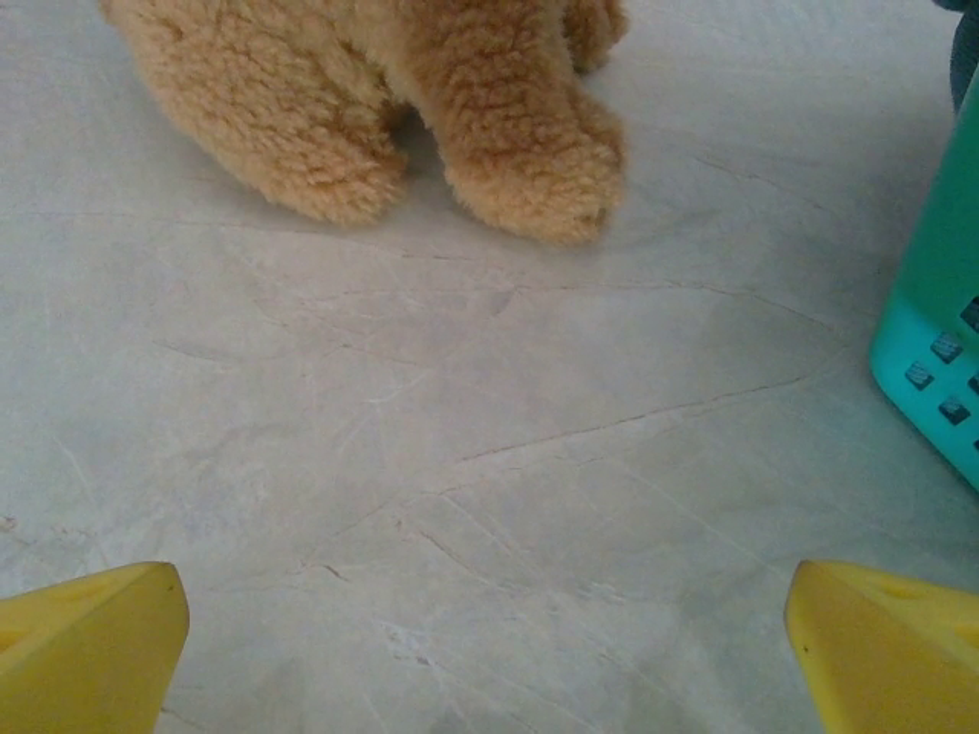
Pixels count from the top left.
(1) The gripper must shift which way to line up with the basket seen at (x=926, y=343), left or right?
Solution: right
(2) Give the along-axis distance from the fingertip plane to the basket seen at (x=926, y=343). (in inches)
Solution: 2.4 inches
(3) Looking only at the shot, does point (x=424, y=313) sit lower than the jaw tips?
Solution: no
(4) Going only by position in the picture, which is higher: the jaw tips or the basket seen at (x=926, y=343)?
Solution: the basket seen at (x=926, y=343)
